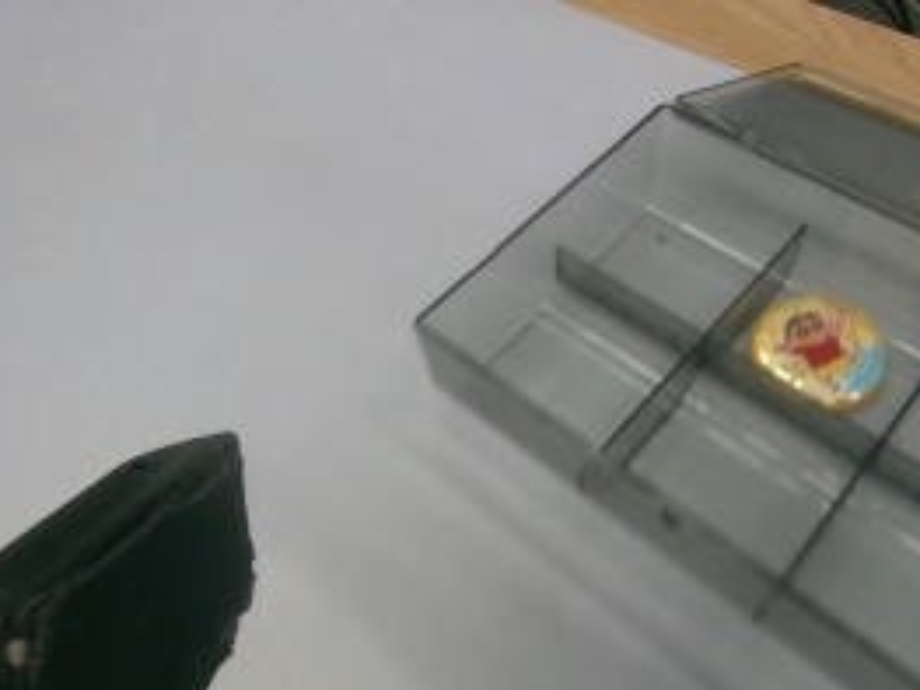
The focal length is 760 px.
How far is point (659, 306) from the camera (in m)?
0.259
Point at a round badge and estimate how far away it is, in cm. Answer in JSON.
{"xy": [816, 345], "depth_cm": 25.3}
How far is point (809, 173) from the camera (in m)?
0.247
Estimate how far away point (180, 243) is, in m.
0.302
